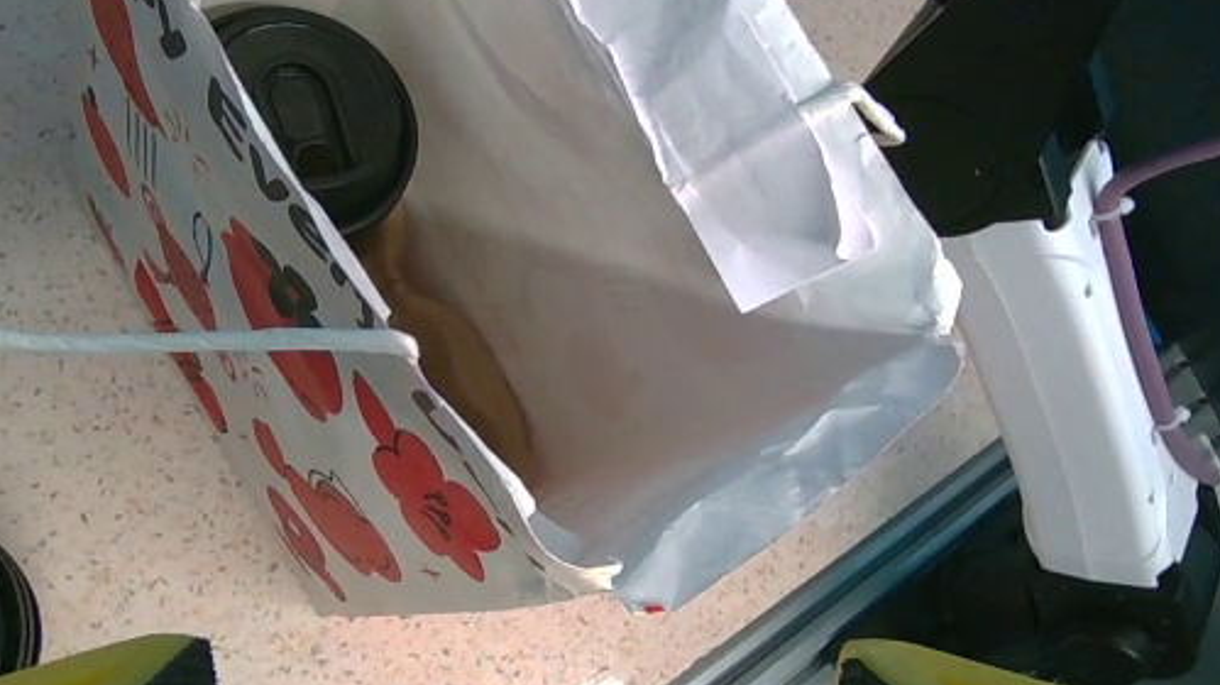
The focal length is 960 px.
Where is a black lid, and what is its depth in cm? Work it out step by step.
Location: (336, 103)
Endpoints: (278, 7), (393, 204)
Span in pixels = sqrt((393 - 278)^2 + (204 - 7)^2) = 228 px
True span ≈ 7.7 cm
Depth = focal length * true span / span in pixels = 960 * 7.7 / 228 = 32.4 cm
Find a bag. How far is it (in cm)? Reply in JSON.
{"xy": [666, 221], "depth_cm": 28.0}
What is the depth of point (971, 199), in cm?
31.5
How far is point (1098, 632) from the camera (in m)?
0.421
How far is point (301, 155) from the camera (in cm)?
31.5
